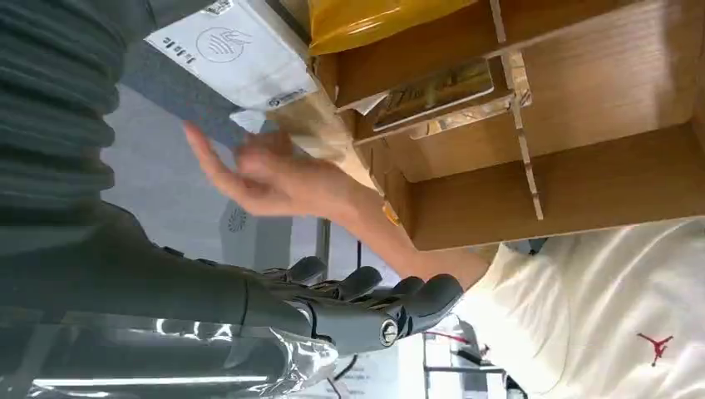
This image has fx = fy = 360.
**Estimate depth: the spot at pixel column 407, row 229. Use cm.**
I'd say 28.6 centimetres.

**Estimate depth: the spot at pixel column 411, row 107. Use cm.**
I'd say 16.6 centimetres.

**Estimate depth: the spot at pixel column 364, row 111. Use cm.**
I'd say 22.5 centimetres.

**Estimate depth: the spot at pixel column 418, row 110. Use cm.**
I'd say 16.0 centimetres.

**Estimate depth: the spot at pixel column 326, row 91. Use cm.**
I'd say 21.1 centimetres.

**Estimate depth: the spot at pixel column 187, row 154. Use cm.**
I'd say 202.1 centimetres.

